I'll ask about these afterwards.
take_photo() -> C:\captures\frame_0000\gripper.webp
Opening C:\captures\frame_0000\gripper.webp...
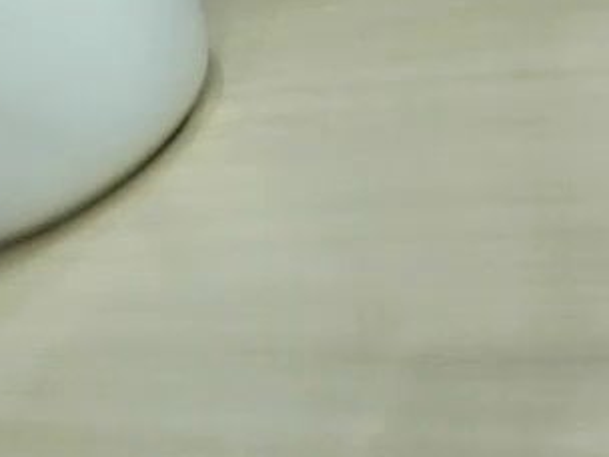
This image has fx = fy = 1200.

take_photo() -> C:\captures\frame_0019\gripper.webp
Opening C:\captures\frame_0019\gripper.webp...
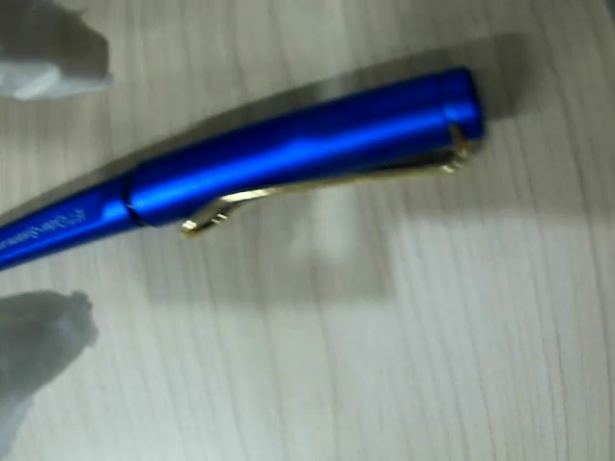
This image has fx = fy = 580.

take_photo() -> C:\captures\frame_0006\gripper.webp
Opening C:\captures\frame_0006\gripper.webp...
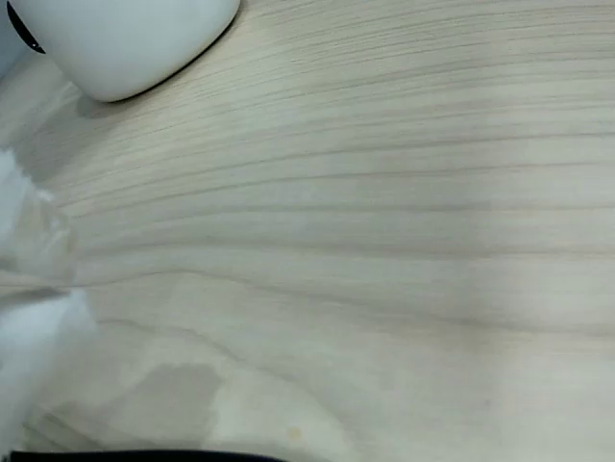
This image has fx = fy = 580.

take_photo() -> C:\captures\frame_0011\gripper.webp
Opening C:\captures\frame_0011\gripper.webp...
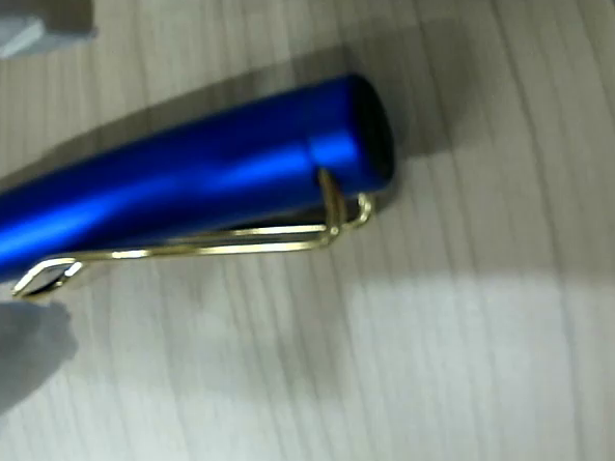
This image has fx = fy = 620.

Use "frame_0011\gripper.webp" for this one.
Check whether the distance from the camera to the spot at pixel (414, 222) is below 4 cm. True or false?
false

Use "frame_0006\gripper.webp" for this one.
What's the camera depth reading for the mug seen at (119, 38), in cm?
17.1 cm

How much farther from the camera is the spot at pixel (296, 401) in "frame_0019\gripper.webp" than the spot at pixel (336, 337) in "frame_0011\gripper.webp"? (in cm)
3.4 cm

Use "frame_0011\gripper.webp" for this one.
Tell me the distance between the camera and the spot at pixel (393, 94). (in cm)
6.6 cm

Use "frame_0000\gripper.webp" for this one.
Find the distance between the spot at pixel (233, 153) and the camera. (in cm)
19.6 cm

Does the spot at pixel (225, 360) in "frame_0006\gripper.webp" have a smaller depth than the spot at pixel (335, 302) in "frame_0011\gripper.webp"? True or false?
false

